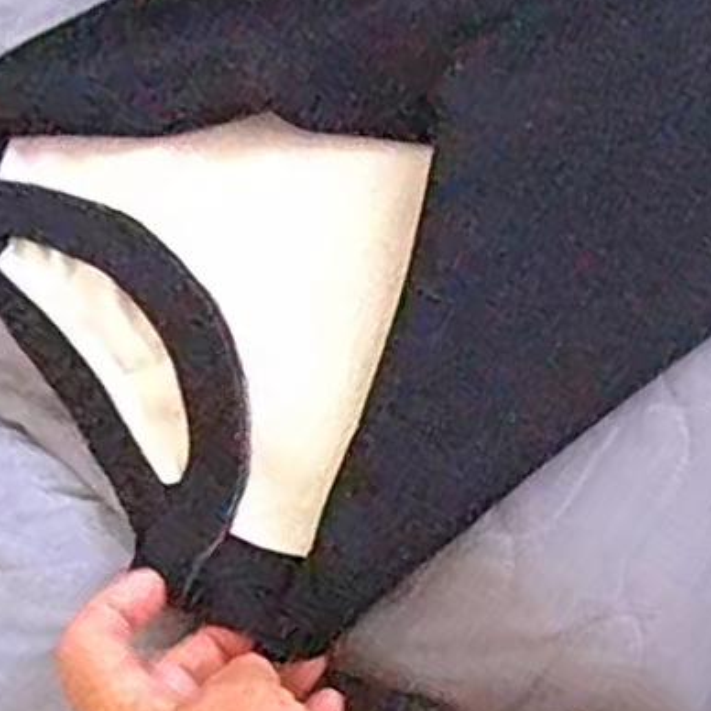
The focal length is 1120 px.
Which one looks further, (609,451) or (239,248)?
(239,248)

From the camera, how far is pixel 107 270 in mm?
440

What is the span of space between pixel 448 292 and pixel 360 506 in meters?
0.084

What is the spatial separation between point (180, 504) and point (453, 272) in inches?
5.04

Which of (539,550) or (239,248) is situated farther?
(239,248)

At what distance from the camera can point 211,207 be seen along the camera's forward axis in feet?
1.442

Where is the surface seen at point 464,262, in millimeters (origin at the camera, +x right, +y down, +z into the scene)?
(41, -34, 416)

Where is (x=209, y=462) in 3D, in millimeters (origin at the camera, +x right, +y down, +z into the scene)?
(-50, 39, 409)

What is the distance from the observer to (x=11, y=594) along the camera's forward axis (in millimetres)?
407

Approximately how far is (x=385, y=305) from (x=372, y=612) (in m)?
0.109

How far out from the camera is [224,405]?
414 millimetres

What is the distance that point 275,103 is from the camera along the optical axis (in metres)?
0.458

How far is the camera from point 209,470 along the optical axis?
0.409 m

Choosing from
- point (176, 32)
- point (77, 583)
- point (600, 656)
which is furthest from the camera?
point (176, 32)

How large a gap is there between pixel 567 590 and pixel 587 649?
21mm

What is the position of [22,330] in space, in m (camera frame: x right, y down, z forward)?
(-0.121, -0.008, 0.446)

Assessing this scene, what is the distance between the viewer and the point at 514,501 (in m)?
0.382

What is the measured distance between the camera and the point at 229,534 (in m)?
0.400

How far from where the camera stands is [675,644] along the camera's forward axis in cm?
36.6

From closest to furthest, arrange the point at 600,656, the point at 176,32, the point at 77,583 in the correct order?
the point at 600,656, the point at 77,583, the point at 176,32

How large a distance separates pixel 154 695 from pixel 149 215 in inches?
7.39
